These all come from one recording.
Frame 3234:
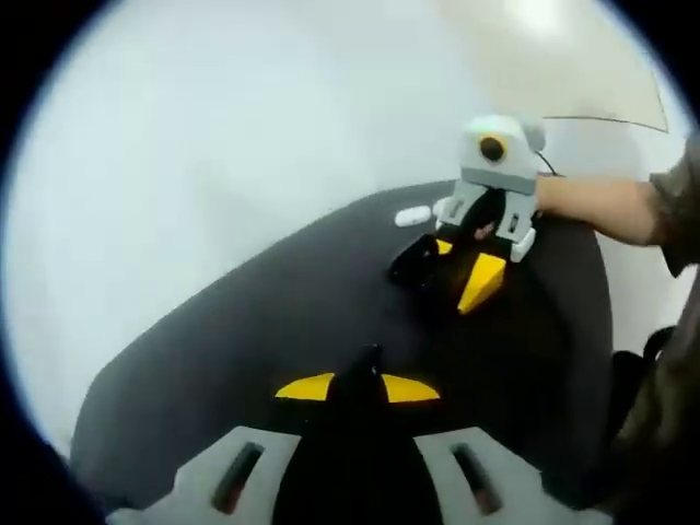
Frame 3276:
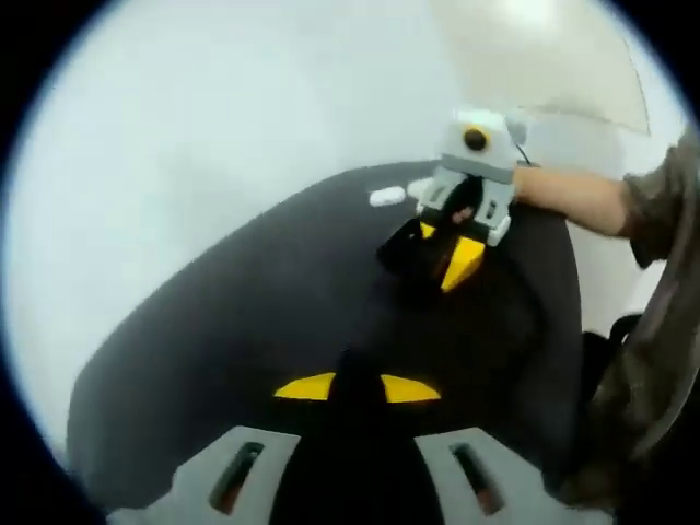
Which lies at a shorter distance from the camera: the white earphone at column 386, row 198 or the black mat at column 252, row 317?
The black mat is closest.
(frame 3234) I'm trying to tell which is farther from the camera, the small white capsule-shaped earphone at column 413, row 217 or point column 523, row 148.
The small white capsule-shaped earphone at column 413, row 217 is further.
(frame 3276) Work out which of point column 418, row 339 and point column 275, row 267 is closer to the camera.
Should be point column 418, row 339.
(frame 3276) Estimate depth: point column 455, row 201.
It's about 209mm away.
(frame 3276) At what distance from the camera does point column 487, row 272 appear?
Approximately 177mm.
